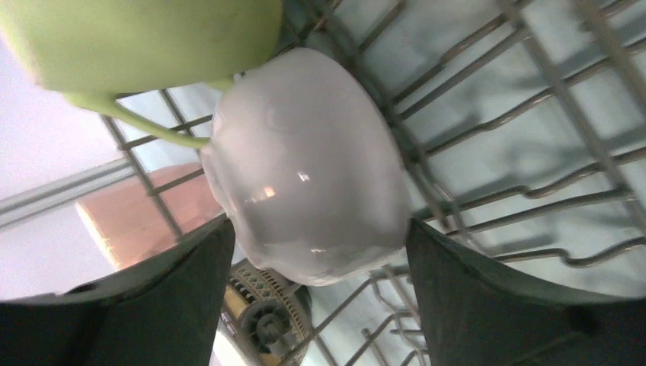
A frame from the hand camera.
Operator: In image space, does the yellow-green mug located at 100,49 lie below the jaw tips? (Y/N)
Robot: N
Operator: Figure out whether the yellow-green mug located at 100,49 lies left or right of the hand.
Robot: left
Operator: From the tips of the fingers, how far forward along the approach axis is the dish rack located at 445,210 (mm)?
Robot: 9
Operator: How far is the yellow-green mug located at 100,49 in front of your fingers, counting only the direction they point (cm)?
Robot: 3.0
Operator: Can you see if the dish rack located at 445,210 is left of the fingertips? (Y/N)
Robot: N
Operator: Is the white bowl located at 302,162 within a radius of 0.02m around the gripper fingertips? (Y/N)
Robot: N
